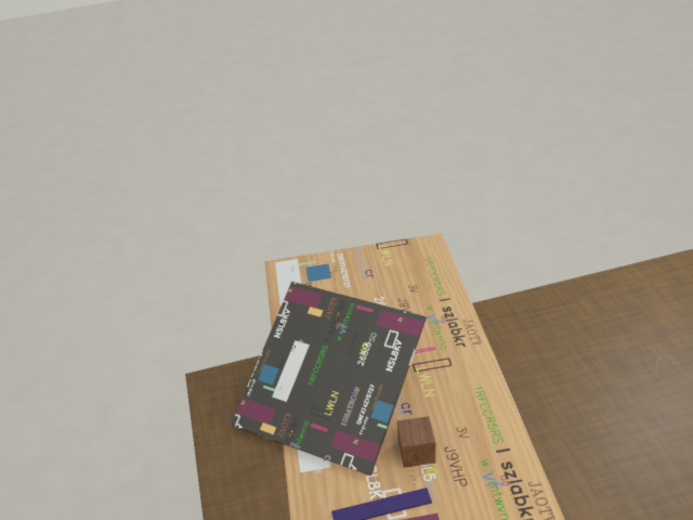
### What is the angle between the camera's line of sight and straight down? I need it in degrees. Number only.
52

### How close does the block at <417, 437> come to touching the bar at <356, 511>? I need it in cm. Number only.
2.5

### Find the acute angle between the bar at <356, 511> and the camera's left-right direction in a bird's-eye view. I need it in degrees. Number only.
13

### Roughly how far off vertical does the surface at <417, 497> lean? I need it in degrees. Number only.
89

